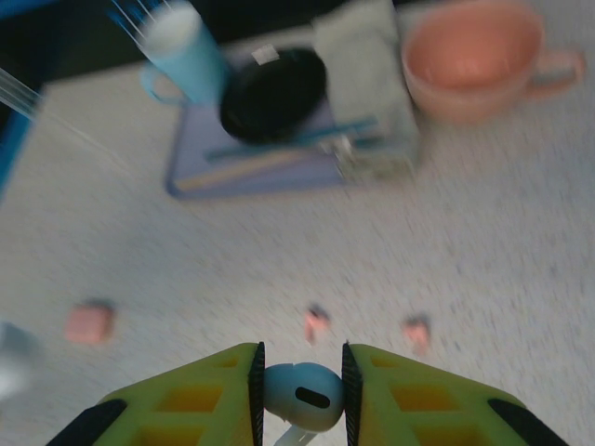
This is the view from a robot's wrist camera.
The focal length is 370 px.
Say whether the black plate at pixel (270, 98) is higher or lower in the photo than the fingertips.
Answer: higher
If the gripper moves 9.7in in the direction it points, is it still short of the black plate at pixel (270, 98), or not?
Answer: yes
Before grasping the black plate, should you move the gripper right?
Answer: no
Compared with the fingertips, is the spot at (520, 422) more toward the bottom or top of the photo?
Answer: bottom
